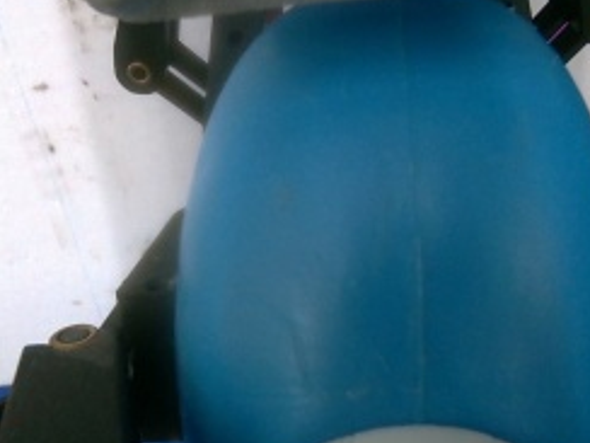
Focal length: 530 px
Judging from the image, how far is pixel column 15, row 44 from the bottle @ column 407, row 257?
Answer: Looks like 0.264 meters.
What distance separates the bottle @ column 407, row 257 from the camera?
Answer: Looks like 0.063 meters.
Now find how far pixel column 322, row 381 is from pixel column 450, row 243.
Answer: Around 0.023 meters, point to point.
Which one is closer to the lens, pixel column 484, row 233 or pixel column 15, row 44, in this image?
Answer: It looks like pixel column 484, row 233 is nearer.
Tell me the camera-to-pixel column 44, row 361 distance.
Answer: Its depth is about 0.069 meters.
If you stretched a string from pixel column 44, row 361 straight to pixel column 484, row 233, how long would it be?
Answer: About 0.058 meters.
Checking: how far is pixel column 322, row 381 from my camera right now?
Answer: 0.062 meters.
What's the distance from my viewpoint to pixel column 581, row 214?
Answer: About 0.065 meters from the camera.
